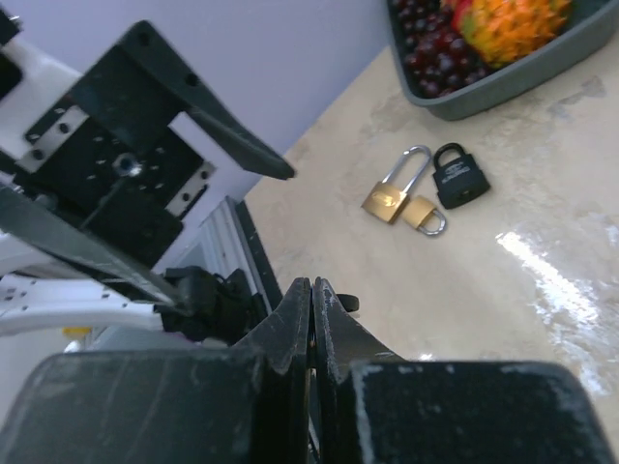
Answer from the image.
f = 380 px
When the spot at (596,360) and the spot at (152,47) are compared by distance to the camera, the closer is the spot at (152,47).
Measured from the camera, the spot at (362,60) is 68.8 centimeters away.
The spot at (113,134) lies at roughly 21.7 centimeters from the camera.
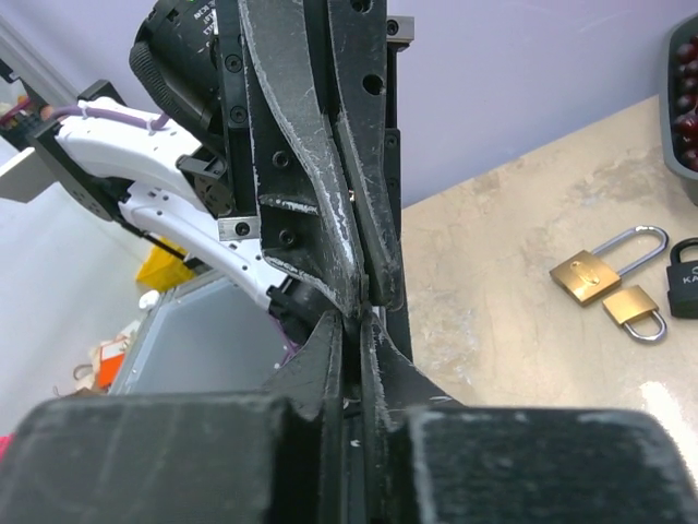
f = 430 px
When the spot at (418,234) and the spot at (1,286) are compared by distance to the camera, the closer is the spot at (418,234).
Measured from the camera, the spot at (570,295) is 44.9 centimeters away.
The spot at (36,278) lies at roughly 223.4 centimeters from the camera.
